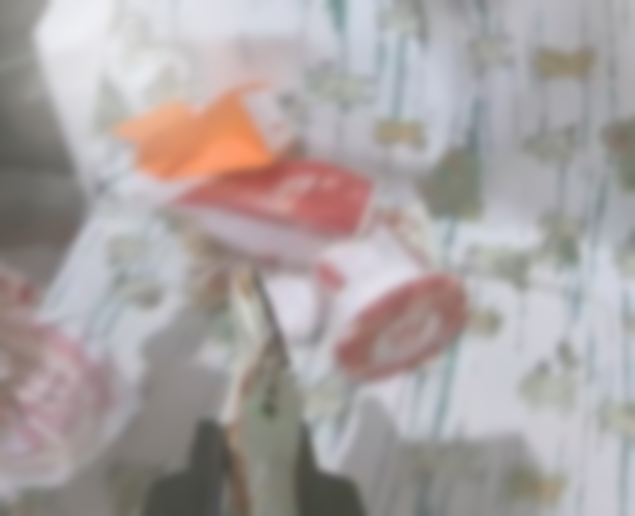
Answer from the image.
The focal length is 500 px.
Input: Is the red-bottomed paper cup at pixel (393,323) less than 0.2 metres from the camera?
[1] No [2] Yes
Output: [1]
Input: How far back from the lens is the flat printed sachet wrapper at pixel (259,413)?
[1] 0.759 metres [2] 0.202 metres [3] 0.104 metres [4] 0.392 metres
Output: [3]
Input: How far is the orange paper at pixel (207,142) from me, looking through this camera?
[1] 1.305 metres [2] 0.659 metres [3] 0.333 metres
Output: [3]
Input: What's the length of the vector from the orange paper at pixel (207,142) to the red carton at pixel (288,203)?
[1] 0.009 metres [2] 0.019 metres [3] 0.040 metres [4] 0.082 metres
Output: [4]
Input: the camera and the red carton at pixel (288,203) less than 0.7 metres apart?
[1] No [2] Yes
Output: [2]
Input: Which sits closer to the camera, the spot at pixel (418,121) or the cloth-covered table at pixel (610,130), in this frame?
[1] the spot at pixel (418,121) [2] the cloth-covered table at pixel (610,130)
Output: [2]
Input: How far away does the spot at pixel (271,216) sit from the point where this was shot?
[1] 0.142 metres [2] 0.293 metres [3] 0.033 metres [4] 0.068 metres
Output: [2]
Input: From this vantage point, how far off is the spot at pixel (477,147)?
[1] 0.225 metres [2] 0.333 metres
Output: [2]
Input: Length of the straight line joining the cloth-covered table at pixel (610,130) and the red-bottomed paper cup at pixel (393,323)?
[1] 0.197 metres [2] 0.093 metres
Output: [1]
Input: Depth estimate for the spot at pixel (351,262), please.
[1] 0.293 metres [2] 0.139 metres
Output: [1]
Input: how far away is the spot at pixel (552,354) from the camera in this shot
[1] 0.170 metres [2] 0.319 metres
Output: [2]
